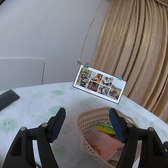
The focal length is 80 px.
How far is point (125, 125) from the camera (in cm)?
7.3
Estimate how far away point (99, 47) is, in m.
1.07
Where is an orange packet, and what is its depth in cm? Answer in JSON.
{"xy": [102, 144], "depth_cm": 12.4}
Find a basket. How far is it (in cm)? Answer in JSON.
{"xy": [86, 120], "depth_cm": 19.2}
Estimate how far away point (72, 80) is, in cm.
112.2
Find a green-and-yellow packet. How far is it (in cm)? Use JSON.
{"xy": [105, 127], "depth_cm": 16.7}
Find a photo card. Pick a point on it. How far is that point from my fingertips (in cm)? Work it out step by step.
Where the fingertips would meet: at (86, 108), depth ~ 13.1 cm
Photo card: at (99, 83), depth ~ 45.2 cm
Ahead = object depth - fingertip depth = 45.2 - 13.1 = 32.1 cm
Right of the fingertips ~ 7.4 cm
Down from the fingertips ~ -5.8 cm
Straight-line distance = sqrt(ahead**2 + right**2 + down**2) = sqrt(32.1**2 + 7.4**2 + (-5.8)**2) = 33.4 cm
